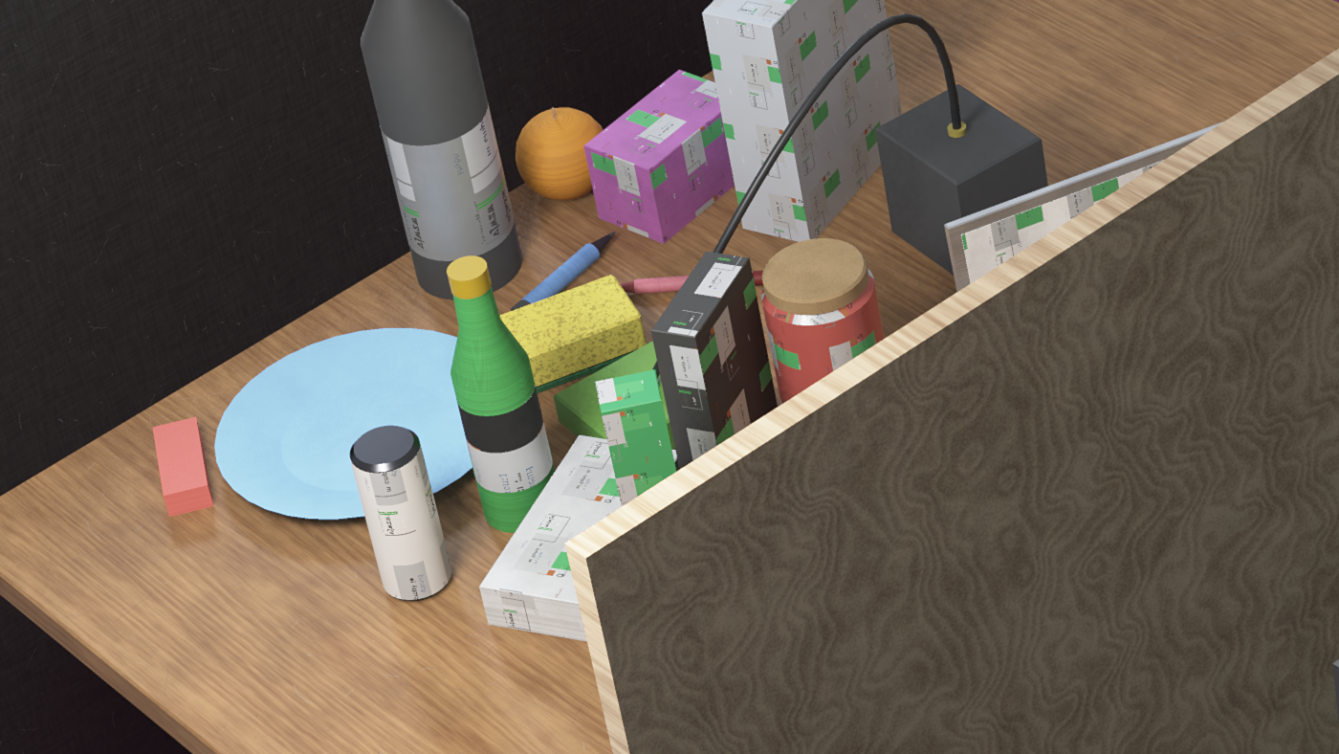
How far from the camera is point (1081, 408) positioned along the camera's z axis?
9.952 ft

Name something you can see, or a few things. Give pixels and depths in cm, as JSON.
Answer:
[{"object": "bottle", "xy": [496, 402], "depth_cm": 361.4}, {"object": "plate", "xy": [331, 407], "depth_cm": 384.6}]

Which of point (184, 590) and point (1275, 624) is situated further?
point (184, 590)

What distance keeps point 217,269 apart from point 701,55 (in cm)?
54.7

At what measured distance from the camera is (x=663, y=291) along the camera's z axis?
12.779 feet

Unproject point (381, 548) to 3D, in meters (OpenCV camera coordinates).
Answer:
(-0.215, 0.128, 3.620)

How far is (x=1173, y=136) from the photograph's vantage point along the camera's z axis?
12.976 ft

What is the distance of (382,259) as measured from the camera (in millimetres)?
4410

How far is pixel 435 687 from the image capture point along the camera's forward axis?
3.567 m

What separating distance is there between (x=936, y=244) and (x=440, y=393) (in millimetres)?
410

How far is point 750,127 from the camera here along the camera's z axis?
3.871 meters

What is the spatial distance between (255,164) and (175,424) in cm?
49.1

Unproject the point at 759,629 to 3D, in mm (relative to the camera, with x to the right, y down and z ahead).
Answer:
(54, 152, 2927)

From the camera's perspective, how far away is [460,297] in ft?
11.727

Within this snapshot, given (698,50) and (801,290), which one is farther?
(698,50)

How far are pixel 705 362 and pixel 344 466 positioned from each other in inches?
13.82

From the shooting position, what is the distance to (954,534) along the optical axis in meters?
3.006

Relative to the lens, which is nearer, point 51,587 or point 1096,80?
point 51,587
